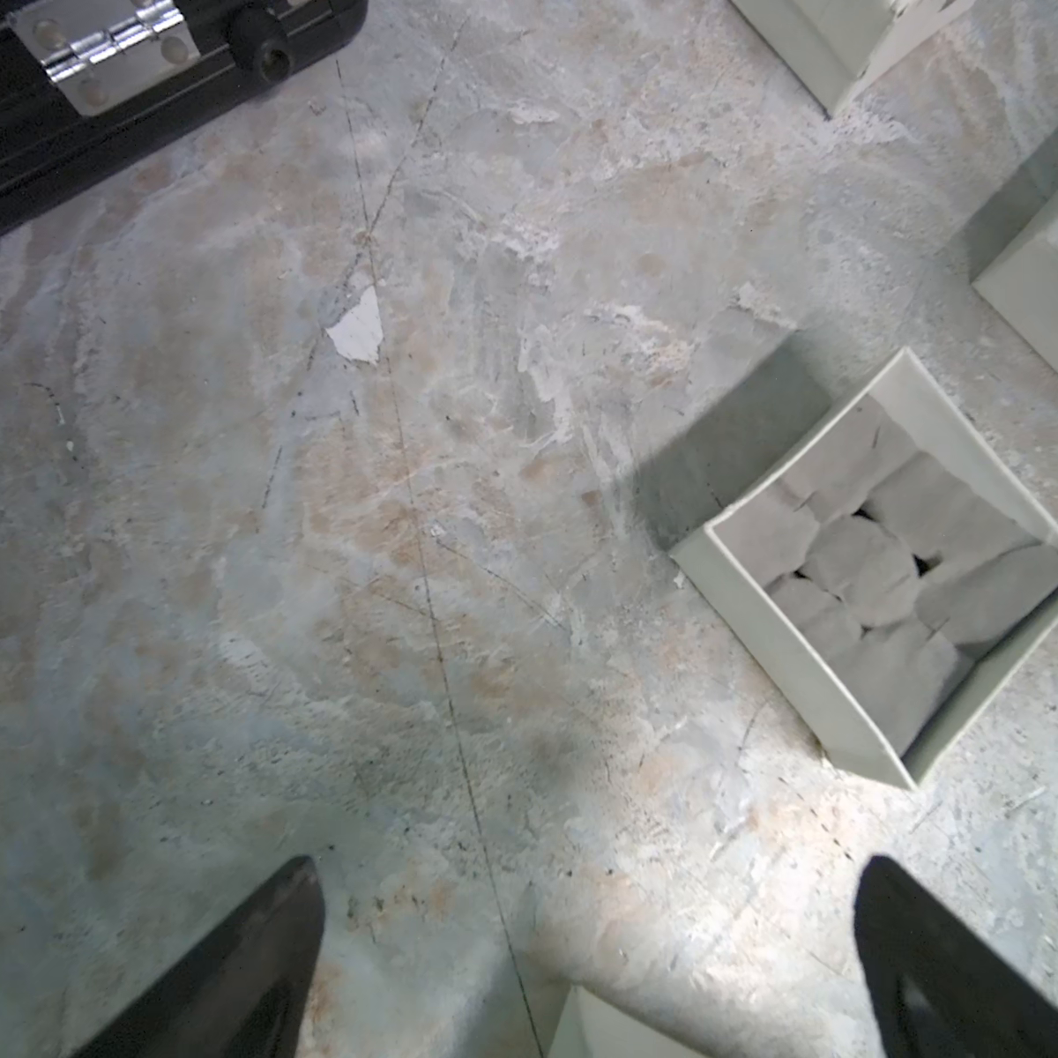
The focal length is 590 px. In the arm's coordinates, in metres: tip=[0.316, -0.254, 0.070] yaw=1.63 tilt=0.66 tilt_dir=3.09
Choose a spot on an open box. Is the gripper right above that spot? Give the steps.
Open box: pixel (808, 678)
Where the gripper would land: (569, 791)
Gap right in the image ~ 0.057 m
Gap up in the image ~ 0.028 m
Image right, in the arm's axes = (cos(yaw), sin(yaw)) = (cos(1.63), sin(1.63)) = (-0.059, 0.998)
Image up, in the arm's axes = (-sin(yaw), cos(yaw)) = (-0.998, -0.059)
Move = gap right * image right + gap up * image up = 0.057 * (-0.059, 0.998) + 0.028 * (-0.998, -0.059) = (-0.031, 0.055) m
Target = tip + move = (0.316, -0.254) + (-0.031, 0.055) = (0.285, -0.199) m
Length of the move = sqrt((-0.031)**2 + 0.055**2) = 0.063 m
Lined up (within 0.02 m)? 0.063 >= 0.02, so no
